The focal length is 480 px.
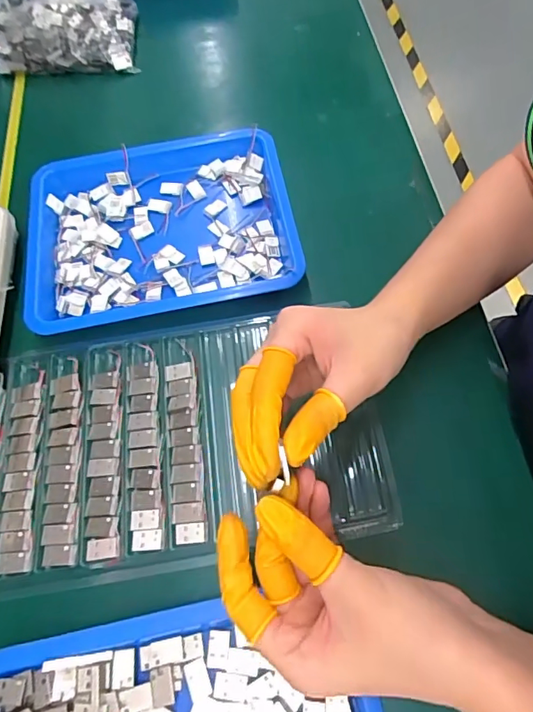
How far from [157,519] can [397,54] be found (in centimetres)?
171.8

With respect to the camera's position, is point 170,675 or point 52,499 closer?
point 170,675

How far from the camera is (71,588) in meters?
0.321

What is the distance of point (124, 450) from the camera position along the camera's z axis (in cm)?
34.4

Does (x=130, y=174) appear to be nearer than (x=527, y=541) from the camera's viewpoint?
No

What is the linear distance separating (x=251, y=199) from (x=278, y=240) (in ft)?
0.171

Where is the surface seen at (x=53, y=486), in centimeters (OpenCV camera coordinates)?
(-14.2, 8.5, 33.8)

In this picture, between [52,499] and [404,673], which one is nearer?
[404,673]

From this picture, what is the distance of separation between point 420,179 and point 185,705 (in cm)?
41.2

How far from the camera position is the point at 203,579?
0.321 meters

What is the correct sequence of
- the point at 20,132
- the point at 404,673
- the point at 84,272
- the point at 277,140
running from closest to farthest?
the point at 404,673 < the point at 84,272 < the point at 277,140 < the point at 20,132

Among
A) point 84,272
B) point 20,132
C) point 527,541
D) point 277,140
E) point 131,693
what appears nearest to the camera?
point 131,693

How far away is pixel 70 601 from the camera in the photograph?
32.1cm

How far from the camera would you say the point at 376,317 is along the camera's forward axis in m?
0.276

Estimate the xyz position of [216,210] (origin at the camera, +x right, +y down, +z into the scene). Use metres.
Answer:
(-0.044, -0.130, 0.417)

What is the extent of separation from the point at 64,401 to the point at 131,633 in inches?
6.19

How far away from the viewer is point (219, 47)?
0.518 m

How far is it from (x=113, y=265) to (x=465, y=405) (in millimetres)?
301

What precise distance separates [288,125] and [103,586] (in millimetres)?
430

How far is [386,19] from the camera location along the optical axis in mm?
1612

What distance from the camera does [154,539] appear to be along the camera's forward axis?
0.322 metres

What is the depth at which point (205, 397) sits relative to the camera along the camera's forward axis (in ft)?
1.165

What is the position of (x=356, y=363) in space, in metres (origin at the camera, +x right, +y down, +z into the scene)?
(0.049, 0.003, 0.260)
